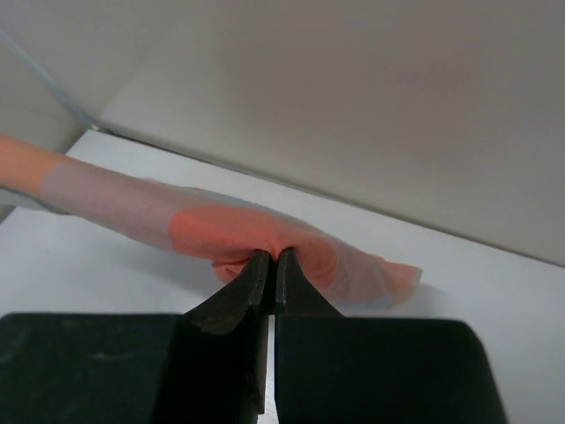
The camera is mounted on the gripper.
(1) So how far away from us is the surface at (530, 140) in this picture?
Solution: 0.332 m
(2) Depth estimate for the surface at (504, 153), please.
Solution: 0.359 m
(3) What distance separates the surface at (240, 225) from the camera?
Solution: 0.152 m
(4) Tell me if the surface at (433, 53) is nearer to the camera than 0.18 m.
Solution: no
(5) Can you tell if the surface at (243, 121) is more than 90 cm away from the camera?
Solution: no
